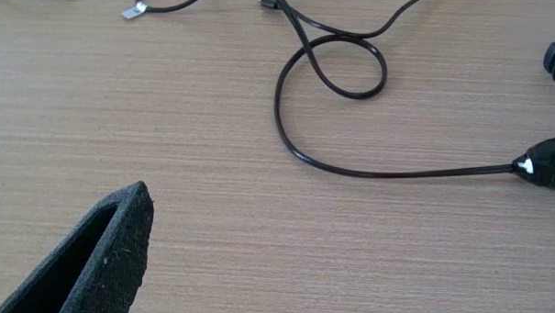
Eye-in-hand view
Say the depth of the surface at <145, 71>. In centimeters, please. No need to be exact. 43 cm or so.
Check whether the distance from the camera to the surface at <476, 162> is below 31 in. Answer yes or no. yes
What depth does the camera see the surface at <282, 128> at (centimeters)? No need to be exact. It's about 38 cm away.
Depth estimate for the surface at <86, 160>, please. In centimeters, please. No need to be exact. Estimated at 37 cm.
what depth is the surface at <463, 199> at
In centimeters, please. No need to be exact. I'd estimate 33 cm.
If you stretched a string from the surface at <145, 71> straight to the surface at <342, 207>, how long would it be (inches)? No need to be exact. Straight line: 7 in.
